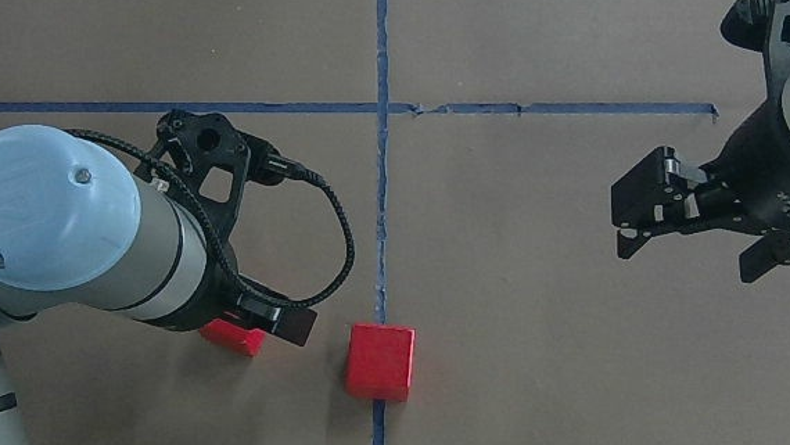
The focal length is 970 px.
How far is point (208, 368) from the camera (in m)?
0.81
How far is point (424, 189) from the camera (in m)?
0.87
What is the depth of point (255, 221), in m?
0.86
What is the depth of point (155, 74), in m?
0.91
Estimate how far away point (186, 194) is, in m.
0.56
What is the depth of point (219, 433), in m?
0.79
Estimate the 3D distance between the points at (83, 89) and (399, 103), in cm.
29.4
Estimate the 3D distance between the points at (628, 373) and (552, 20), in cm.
34.5
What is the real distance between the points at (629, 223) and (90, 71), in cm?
54.8
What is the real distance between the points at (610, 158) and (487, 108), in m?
0.12
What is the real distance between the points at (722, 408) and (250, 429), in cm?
39.0
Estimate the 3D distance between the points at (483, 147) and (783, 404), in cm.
33.7
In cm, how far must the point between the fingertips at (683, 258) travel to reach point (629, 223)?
8.4
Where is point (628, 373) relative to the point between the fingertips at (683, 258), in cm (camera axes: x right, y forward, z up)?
-0.4, 14.6, -10.2
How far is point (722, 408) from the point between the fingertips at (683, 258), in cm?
19.8
